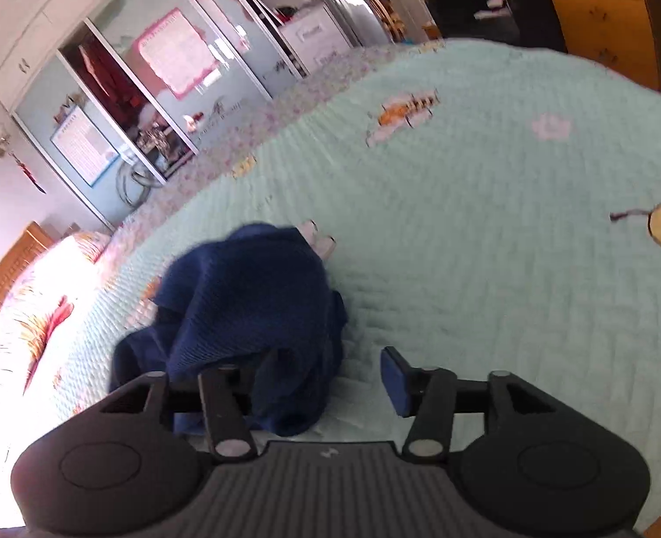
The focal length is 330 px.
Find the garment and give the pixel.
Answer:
[251,305]

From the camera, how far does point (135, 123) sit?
2.025 m

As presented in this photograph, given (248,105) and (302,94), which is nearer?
(302,94)

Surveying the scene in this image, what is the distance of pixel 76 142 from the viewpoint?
72.53 inches

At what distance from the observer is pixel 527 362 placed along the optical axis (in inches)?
6.10

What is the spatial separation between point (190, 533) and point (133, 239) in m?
1.317

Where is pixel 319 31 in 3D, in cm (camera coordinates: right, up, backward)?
(-8.1, 164.0, -182.8)

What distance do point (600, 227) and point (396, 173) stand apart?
0.234 metres

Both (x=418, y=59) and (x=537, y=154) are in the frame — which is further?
(x=418, y=59)

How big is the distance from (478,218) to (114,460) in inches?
10.67

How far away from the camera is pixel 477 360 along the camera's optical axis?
0.573 feet

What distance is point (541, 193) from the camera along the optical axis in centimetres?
22.3

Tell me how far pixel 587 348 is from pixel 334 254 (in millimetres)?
240

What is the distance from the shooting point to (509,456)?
4.8cm

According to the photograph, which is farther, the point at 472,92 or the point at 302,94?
the point at 302,94

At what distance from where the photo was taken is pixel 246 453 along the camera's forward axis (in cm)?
5.4

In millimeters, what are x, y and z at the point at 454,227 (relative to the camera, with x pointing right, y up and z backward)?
(102, 34, -256)

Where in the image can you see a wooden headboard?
(5,270)

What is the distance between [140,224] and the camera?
3.970ft
